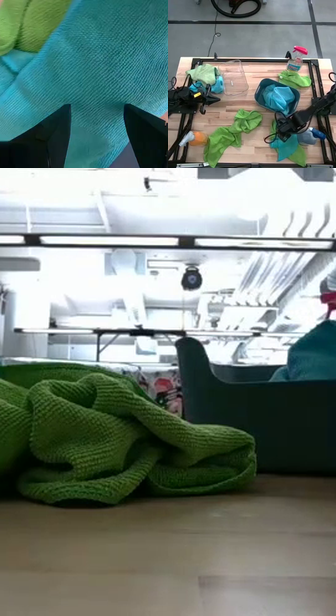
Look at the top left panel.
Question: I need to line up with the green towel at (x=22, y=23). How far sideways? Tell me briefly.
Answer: Should be 6.3 cm to the left.

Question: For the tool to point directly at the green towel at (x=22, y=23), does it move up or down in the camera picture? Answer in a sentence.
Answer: That's a move up.

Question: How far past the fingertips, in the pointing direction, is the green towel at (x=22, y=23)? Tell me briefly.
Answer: Close to 3.7 cm.

